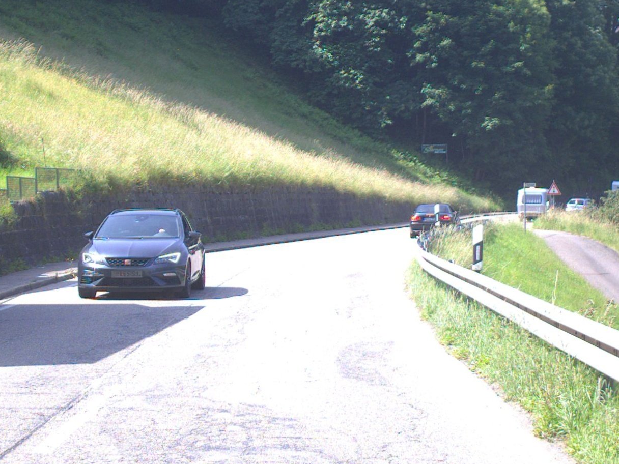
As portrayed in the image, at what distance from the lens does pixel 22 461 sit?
1025 centimetres

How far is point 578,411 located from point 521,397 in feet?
7.41

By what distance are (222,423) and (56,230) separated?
1181 inches

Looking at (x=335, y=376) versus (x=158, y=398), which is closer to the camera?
(x=158, y=398)

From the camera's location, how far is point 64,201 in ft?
142

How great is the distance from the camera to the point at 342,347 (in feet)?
61.8

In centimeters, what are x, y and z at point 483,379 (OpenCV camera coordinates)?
(157, 132, 1571)

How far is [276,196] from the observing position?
228ft

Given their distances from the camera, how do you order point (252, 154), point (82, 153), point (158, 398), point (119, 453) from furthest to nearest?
point (252, 154), point (82, 153), point (158, 398), point (119, 453)

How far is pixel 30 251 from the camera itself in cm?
3734

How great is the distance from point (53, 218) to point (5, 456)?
3165 cm

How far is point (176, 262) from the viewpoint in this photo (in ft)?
92.9

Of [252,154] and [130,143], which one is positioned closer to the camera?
[130,143]

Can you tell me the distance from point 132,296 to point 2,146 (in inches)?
781

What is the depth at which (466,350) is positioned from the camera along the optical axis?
18553 mm

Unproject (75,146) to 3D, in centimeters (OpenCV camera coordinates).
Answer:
(-654, -238, 4865)

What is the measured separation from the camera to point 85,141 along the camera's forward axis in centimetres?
5230

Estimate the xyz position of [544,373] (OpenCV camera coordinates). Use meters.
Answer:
(1.79, 1.07, 13.30)

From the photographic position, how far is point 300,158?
76.3 metres

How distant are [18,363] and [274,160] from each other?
182 ft

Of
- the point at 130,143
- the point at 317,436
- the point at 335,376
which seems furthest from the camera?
the point at 130,143

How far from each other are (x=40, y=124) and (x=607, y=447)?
4245 centimetres
